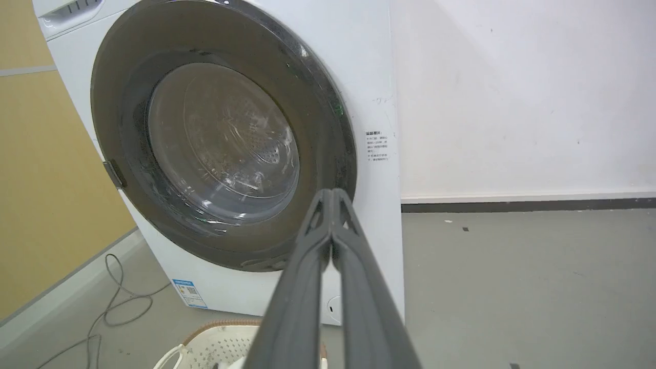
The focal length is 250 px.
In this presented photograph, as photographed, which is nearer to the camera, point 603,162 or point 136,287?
point 603,162

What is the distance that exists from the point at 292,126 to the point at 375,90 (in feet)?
0.434

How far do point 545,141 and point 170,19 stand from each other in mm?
991

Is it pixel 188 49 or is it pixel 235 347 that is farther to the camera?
pixel 235 347

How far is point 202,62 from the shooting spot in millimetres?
382

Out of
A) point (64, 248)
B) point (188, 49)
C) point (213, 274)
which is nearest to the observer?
point (188, 49)

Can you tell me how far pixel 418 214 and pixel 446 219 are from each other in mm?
100

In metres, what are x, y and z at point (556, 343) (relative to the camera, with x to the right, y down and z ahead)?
(0.481, 0.335, 0.489)

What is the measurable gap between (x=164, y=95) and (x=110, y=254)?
92.8cm

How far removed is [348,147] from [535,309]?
2.029 ft

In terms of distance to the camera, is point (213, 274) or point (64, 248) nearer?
point (213, 274)

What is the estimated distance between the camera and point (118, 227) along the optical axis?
1.021 metres

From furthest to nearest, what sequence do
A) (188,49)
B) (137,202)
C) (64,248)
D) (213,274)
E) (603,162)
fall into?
(64,248)
(603,162)
(213,274)
(137,202)
(188,49)

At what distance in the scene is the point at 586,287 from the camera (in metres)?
0.579

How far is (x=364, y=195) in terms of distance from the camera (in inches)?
15.96

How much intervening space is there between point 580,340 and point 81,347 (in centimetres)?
125.2

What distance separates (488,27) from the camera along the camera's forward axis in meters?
0.658

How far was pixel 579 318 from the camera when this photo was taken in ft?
1.711

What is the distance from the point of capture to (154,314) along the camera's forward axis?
74.0cm

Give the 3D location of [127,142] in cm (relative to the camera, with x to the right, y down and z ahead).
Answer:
(-37.0, -7.4, 45.5)

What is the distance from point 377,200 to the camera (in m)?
0.404

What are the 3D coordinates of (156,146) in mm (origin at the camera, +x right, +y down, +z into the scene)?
(-331, -70, 481)

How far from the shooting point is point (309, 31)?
1.037 ft
